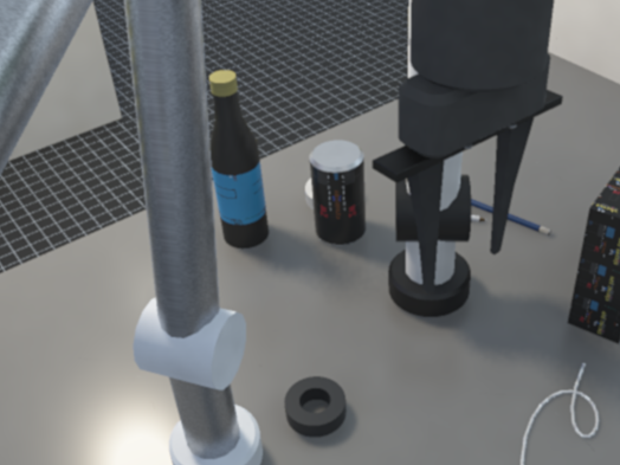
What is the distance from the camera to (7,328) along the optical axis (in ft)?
3.116

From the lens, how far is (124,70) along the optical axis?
9.281 feet

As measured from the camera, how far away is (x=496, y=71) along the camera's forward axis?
381 mm

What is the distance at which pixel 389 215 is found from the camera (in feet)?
3.490

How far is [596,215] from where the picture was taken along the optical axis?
79.0 cm

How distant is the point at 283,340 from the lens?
90.5cm

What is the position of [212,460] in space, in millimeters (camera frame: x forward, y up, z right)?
(747, -211, -90)

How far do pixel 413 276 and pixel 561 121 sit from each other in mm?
458

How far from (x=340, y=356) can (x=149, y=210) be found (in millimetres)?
350

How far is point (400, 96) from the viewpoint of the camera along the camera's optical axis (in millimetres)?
405

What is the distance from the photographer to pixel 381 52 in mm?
2810

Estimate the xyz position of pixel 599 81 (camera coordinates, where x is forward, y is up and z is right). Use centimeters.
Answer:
(129.8, 24.7, 47.1)

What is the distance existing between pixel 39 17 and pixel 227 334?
33.6cm

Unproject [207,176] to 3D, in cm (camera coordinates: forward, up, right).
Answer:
(60.0, 4.1, -7.6)

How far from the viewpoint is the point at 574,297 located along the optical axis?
2.843 ft

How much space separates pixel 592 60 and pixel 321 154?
1.965 feet
